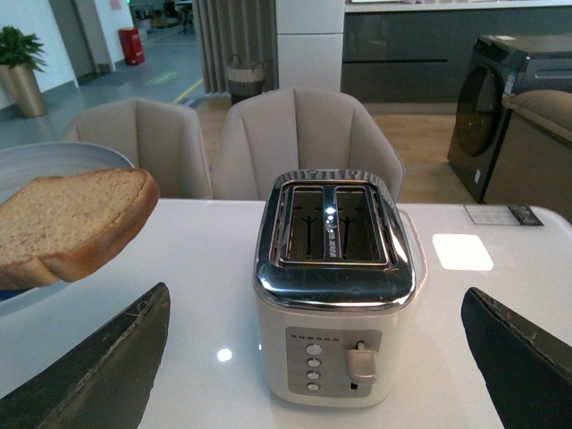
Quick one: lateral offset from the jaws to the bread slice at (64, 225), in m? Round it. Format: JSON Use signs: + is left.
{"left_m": 0.15}
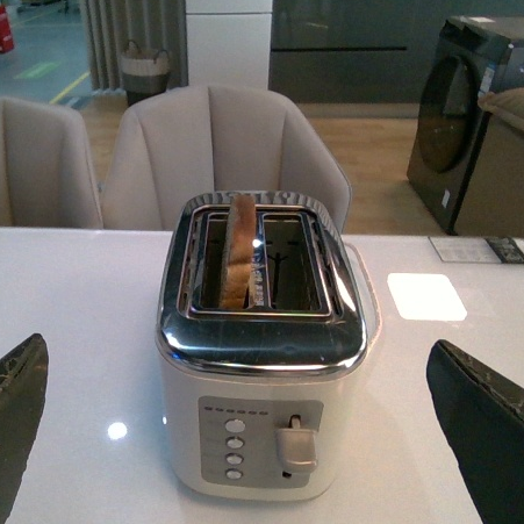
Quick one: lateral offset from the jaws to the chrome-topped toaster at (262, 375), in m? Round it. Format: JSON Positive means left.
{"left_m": -0.03}
